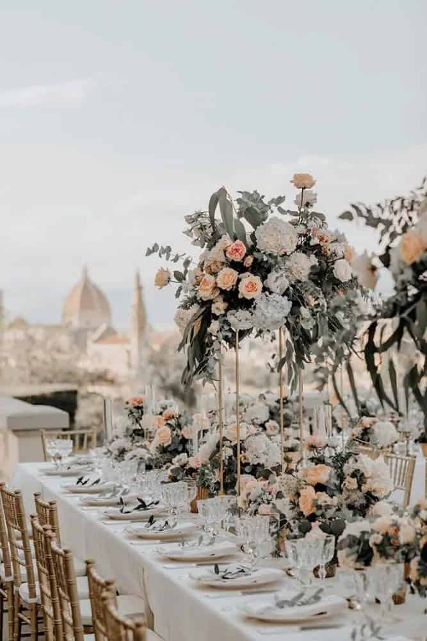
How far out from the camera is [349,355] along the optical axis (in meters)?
3.09

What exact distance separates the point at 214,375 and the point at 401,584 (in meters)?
1.52

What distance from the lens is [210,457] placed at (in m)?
3.97

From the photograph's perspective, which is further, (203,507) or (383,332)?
(203,507)

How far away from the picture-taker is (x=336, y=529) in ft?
9.41

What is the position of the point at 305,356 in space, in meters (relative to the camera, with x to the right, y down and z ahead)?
(0.35, 0.14, 3.92)

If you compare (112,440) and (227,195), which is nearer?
(227,195)

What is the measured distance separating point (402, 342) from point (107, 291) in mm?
16323

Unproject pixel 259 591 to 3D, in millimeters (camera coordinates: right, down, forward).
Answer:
(127, 747, 2863)

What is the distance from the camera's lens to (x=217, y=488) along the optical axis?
12.9ft

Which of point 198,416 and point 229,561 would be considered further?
point 198,416

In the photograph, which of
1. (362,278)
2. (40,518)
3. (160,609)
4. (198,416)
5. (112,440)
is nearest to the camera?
(362,278)

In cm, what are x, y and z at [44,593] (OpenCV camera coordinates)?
(-58, 94, 357)

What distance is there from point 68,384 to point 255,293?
46.6 feet

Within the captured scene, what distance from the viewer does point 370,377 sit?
8.18 ft

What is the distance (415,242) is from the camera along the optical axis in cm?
225

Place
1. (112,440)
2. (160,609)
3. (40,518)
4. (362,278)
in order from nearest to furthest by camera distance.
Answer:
(362,278)
(160,609)
(40,518)
(112,440)

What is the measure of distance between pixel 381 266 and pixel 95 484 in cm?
291

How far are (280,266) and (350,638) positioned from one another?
1475 millimetres

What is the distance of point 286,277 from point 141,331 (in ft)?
48.0

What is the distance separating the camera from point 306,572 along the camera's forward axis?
269 cm

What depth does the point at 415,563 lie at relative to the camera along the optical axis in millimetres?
2354

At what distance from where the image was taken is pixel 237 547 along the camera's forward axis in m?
3.38
